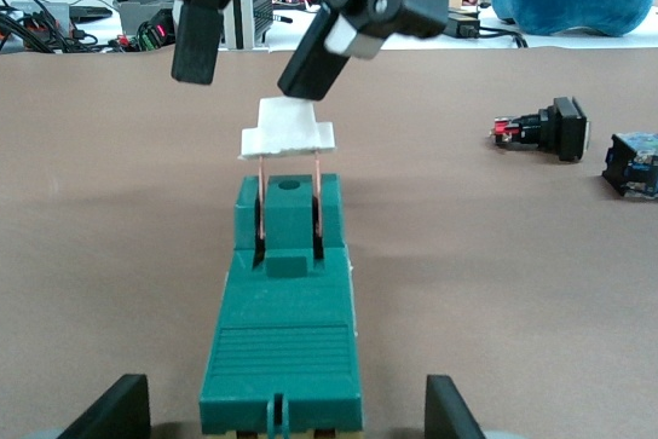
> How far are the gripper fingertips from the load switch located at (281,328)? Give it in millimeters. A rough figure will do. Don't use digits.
Thirty-nine millimetres
